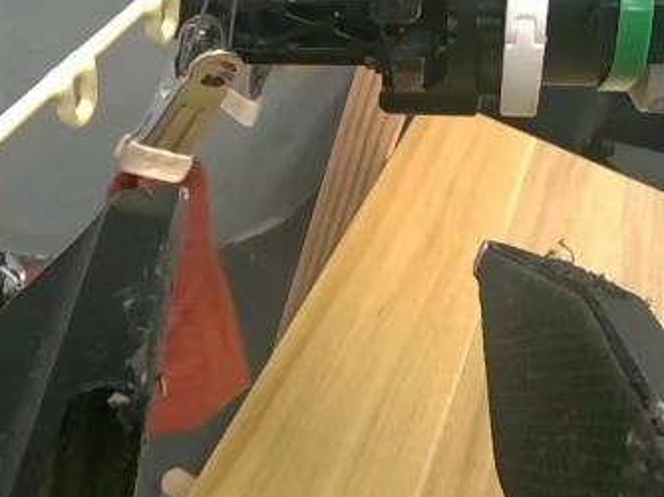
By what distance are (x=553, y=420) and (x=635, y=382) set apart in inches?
0.55

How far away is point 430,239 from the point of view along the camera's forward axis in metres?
0.43

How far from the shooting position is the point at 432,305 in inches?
15.60

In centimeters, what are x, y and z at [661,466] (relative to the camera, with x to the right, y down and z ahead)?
(2.7, 1.8, 6.7)

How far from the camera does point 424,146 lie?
48.2cm

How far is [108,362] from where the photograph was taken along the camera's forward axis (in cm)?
6.5

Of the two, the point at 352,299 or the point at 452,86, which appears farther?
the point at 352,299

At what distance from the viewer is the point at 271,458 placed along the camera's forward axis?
316 mm

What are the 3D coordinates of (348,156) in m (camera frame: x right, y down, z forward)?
(0.014, -0.085, 0.718)

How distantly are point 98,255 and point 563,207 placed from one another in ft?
1.48

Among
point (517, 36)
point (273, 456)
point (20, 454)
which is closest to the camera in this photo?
point (20, 454)

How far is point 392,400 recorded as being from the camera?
35.2 cm

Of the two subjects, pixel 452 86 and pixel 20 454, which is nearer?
pixel 20 454

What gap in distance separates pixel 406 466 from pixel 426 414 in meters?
0.03

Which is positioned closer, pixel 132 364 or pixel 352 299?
pixel 132 364

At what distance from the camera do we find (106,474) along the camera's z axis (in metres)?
0.07

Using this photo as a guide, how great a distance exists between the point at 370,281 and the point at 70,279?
1.052 ft

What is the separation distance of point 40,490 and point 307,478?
0.27 meters

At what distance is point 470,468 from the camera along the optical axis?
1.130ft

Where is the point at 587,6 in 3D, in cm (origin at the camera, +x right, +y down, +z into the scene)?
(6.5, -6.2, 20.0)

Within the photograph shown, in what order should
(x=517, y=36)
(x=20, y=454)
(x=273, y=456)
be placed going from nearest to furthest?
(x=20, y=454) → (x=517, y=36) → (x=273, y=456)

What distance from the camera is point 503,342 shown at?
0.10 metres

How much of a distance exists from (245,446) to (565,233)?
0.838ft
